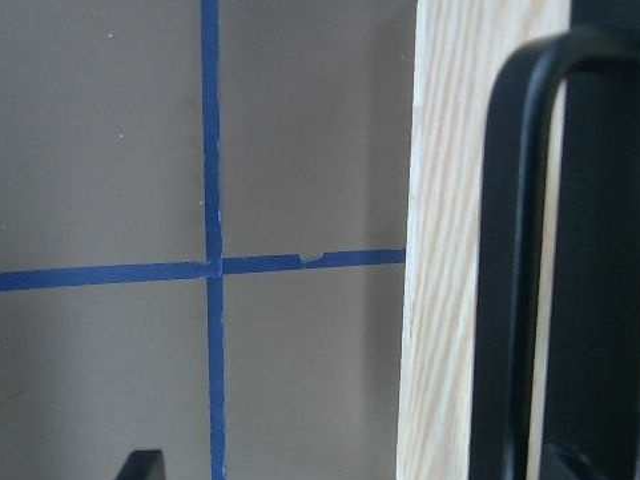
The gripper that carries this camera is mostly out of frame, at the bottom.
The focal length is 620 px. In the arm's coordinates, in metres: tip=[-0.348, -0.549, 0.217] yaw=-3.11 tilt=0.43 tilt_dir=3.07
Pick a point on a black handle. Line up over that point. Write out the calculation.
Black handle: pixel (507, 343)
Going straight down, the gripper lands at: (175, 298)
Gap right in the picture ≈ 0.016 m
Gap up in the picture ≈ 0.041 m, ignoring height (the point only appears below the landing spot because of the viewpoint)
Picture right, in the arm's axes = (cos(yaw), sin(yaw)) = (cos(-3.11), sin(-3.11)) = (-1.000, -0.032)
Picture up, in the arm's axes = (-sin(yaw), cos(yaw)) = (0.032, -1.000)
Move = gap right * picture right + gap up * picture up = 0.016 * (-1.000, -0.032) + 0.041 * (0.032, -1.000) = (-0.015, -0.042) m
Target = tip + move = (-0.348, -0.549) + (-0.015, -0.042) = (-0.363, -0.591) m
Distance to move = sqrt((-0.015)^2 + (-0.042)^2) = 0.045 m
Lined up to begin with (within 0.02 m)? 0.045 >= 0.02, so no
